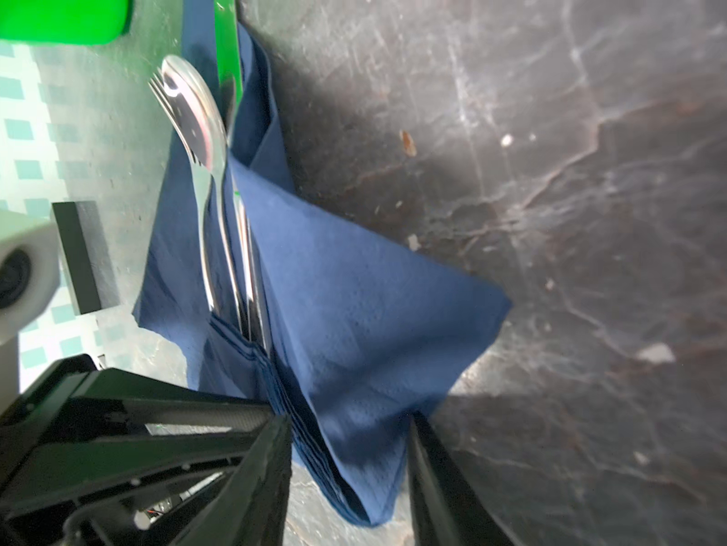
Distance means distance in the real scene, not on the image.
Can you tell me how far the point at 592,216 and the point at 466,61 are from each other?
4.0 cm

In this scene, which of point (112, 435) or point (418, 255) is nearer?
point (418, 255)

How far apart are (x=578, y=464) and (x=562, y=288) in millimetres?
38

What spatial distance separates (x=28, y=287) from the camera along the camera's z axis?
0.298 ft

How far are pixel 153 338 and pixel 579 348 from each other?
0.331 meters

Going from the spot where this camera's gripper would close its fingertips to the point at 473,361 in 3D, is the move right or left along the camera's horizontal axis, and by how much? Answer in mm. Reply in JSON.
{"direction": "right", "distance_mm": 34}

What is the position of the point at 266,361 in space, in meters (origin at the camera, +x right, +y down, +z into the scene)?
(-0.045, 0.037, 0.139)

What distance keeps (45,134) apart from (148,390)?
648 millimetres

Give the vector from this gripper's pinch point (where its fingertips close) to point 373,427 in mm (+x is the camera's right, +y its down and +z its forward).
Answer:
(9, 0, 6)

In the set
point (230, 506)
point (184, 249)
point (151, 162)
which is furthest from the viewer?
point (151, 162)

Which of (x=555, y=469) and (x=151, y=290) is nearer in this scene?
(x=555, y=469)

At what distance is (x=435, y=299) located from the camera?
0.082m

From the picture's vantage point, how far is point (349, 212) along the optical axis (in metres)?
0.098

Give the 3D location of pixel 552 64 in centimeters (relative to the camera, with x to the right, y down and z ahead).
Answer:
(3.6, -3.7, 5.9)

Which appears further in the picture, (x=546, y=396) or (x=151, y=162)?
(x=151, y=162)

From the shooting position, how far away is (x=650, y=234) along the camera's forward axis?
5.6 cm

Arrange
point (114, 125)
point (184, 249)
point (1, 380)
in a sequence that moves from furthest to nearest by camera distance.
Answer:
point (114, 125) > point (184, 249) > point (1, 380)

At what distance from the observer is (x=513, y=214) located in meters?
0.069

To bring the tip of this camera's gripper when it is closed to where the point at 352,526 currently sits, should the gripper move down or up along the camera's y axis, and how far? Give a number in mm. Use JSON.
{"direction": "down", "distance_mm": 52}

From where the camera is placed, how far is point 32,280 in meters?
0.092

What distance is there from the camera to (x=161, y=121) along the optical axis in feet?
0.582

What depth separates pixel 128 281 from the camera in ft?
1.004

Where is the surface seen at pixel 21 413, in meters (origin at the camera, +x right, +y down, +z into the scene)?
(-0.137, 0.053, 0.117)

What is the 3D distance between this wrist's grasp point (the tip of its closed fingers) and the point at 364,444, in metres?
0.012

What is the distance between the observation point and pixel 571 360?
0.222 ft

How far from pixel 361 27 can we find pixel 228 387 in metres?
0.162

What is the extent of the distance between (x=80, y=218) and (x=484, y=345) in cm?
58.3
